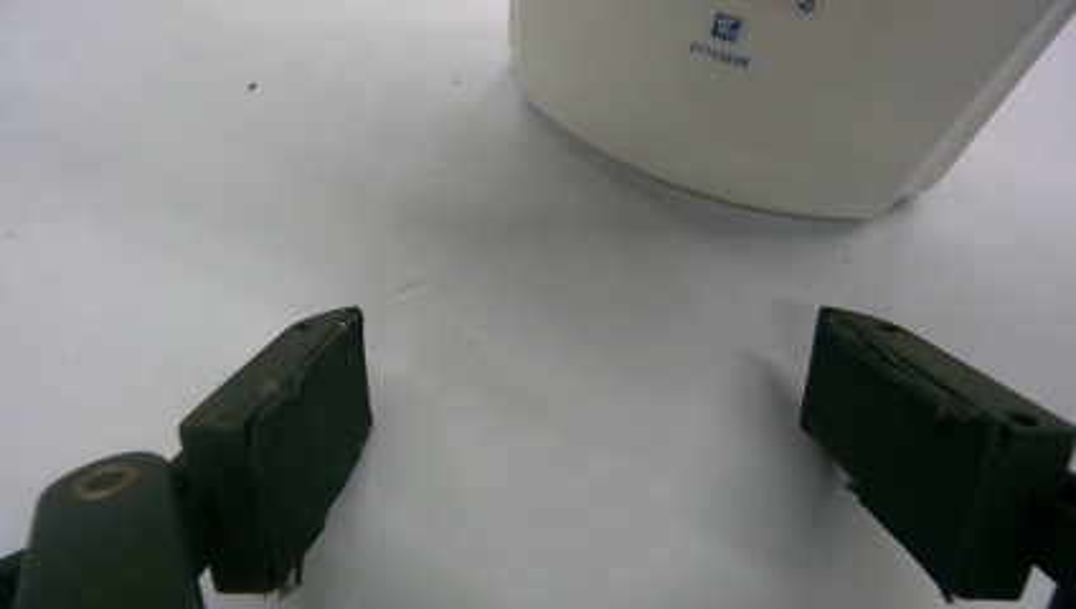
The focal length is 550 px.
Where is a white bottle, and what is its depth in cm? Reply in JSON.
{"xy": [800, 107], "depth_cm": 9.7}
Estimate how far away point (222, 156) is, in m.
0.133
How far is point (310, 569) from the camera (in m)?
0.092
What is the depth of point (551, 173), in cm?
12.9
